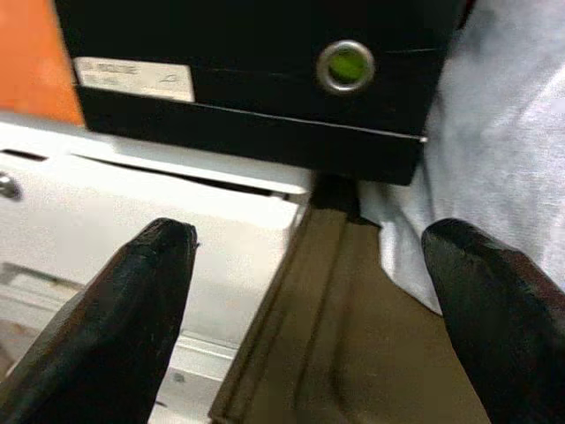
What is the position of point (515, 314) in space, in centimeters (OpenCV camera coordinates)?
(4.1, 1.8, 6.3)

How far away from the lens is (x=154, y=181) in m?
0.231

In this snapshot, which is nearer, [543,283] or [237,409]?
[543,283]

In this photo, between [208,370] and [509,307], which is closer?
[509,307]

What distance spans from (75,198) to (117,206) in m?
0.032

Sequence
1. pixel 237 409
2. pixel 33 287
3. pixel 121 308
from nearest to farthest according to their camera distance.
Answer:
pixel 121 308, pixel 237 409, pixel 33 287

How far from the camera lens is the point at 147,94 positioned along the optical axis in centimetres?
19.2

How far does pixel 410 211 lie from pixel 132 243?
6.73 inches

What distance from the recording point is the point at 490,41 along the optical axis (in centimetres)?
19.2

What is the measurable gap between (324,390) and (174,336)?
0.322ft

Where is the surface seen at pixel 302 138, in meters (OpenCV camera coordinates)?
(0.011, -0.037, 0.186)

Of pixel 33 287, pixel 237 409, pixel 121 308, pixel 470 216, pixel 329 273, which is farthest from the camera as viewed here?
pixel 33 287

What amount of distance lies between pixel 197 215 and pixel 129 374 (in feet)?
0.532

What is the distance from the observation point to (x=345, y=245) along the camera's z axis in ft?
0.785

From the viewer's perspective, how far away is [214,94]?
0.182 meters

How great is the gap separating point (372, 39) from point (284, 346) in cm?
13.9

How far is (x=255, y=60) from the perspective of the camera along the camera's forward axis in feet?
0.543

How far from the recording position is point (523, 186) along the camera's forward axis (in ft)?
0.507

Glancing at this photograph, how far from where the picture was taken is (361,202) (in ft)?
0.880

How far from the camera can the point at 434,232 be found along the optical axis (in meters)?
0.095

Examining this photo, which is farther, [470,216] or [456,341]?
[470,216]

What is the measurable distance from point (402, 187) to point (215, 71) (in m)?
0.123

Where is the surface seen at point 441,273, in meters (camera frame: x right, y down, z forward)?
(0.041, 0.016, 0.091)
